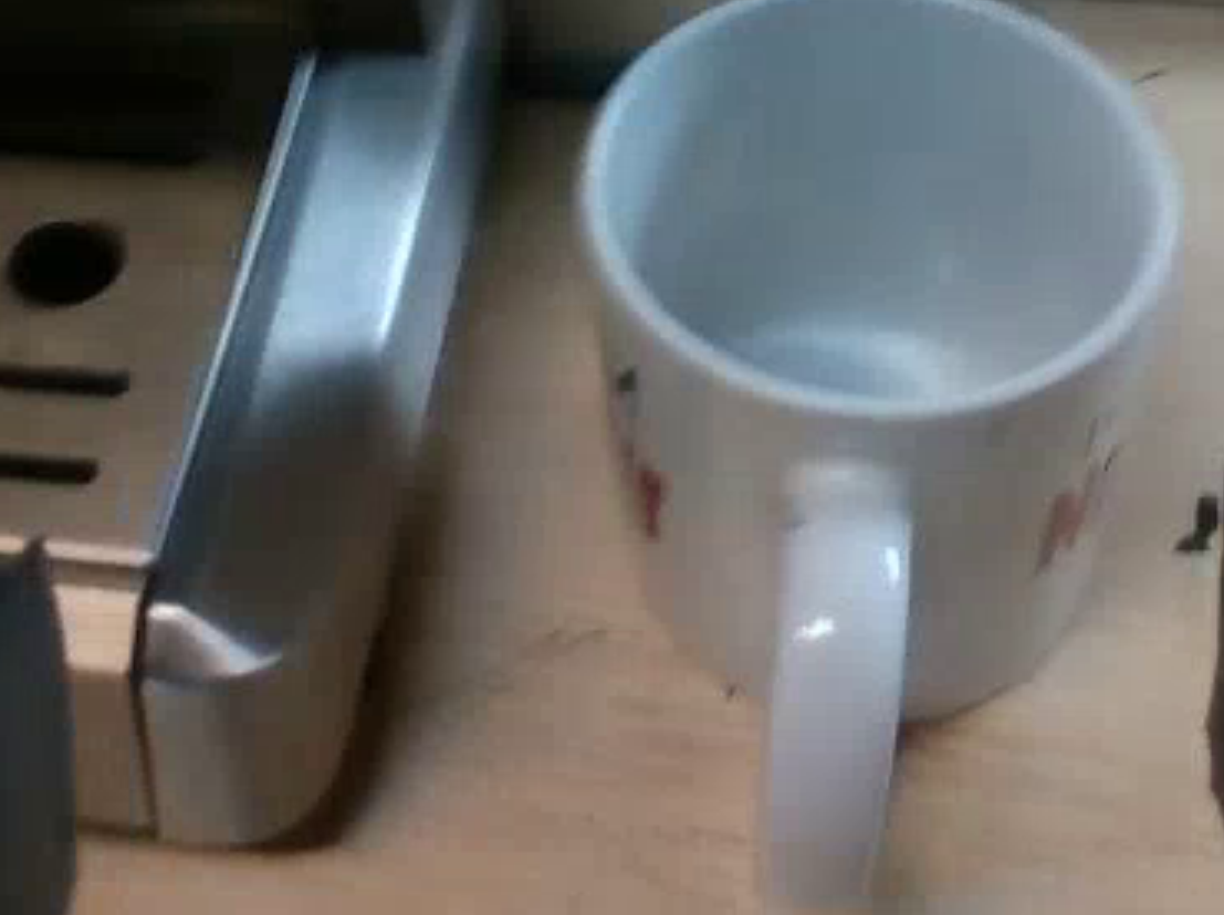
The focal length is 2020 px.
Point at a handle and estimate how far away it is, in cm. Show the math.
Position in the image: (854, 535)
Edges: (773, 681), (902, 691)
Span in pixels = sqrt((902 - 773)^2 + (691 - 681)^2) = 129 px
Actual span: about 1.6 cm
Distance from the camera = focal length * actual span / span in pixels = 2020 * 1.6 / 129 = 25.1 cm
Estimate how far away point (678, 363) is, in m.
0.262
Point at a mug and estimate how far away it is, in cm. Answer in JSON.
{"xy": [880, 210], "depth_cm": 33.4}
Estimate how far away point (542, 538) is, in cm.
35.1
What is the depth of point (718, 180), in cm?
32.1
